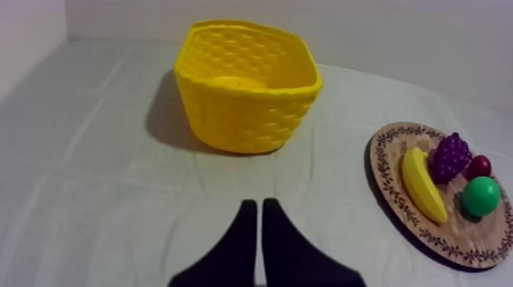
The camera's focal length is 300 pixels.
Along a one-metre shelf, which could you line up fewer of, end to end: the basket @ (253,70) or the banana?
the basket
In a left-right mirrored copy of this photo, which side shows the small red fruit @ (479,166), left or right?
left
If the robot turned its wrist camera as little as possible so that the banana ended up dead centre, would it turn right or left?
right
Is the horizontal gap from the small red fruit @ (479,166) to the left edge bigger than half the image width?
yes
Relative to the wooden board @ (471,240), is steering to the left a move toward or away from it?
away from
